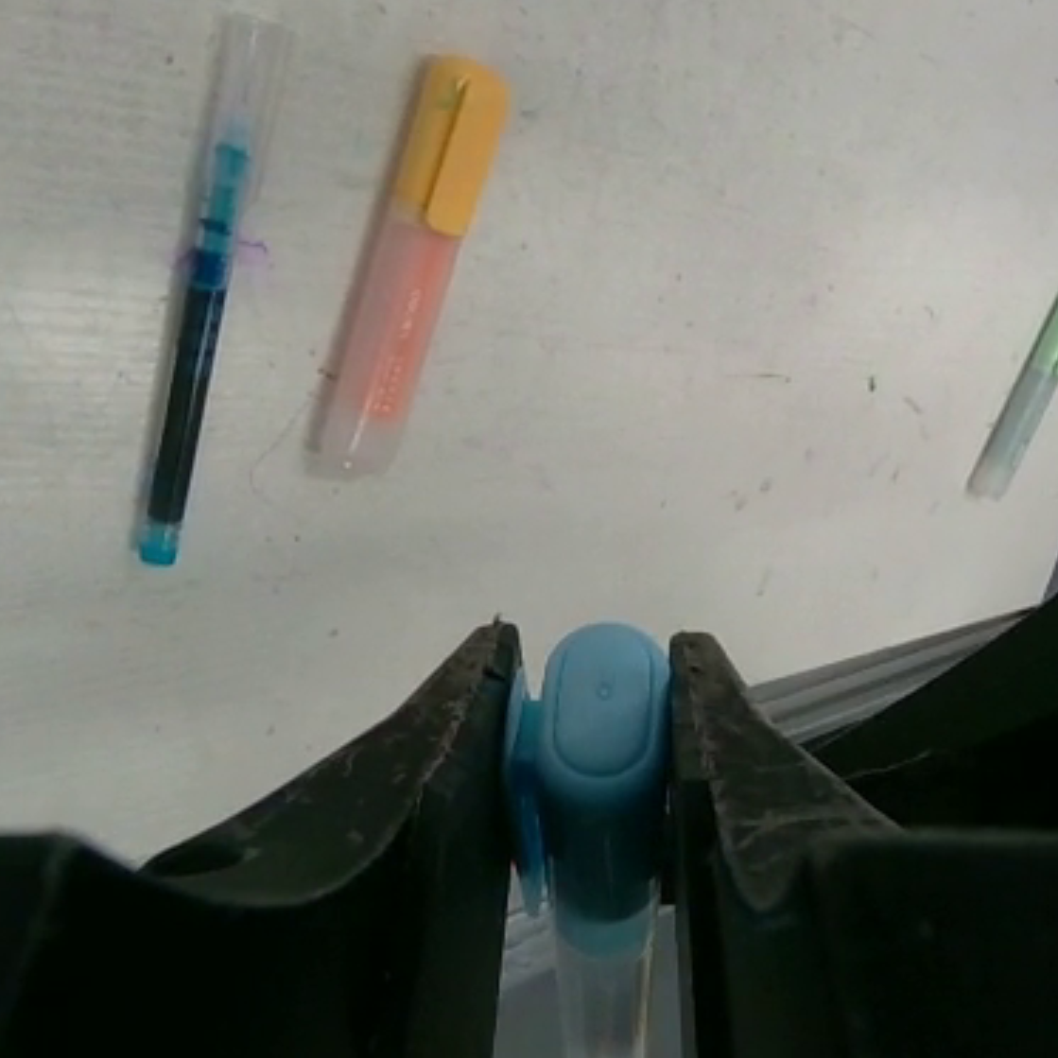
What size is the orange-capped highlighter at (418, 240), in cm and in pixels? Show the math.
Physical span ~ 11.8 cm
Endpoints: (346, 471), (475, 63)
Apparent span = sqrt((475 - 346)**2 + (471 - 63)**2) = 428 px
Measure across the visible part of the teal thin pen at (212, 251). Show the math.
Physical span ~ 14.1 cm
Endpoints: (150, 564), (259, 21)
Apparent span = sqrt((259 - 150)**2 + (564 - 21)**2) = 554 px
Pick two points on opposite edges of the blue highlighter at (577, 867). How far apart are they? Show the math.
Physical span ~ 1.7 cm
Endpoints: (517, 867), (659, 867)
Apparent span = 659 - 517 = 142 px
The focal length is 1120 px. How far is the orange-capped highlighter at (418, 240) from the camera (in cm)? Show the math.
Depth = focal length * physical span / apparent span = 1120 * 11.8 / 428 = 30.9 cm
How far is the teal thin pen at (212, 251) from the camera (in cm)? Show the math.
Depth = focal length * physical span / apparent span = 1120 * 14.1 / 554 = 28.5 cm
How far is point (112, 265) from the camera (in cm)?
26.7
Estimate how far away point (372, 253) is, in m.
0.313
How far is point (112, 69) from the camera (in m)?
0.250
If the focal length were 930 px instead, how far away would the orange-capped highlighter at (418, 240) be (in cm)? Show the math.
Depth = focal length * physical span / apparent span = 930 * 11.8 / 428 = 25.6 cm
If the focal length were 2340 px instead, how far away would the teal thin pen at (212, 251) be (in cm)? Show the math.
Depth = focal length * physical span / apparent span = 2340 * 14.1 / 554 = 59.6 cm
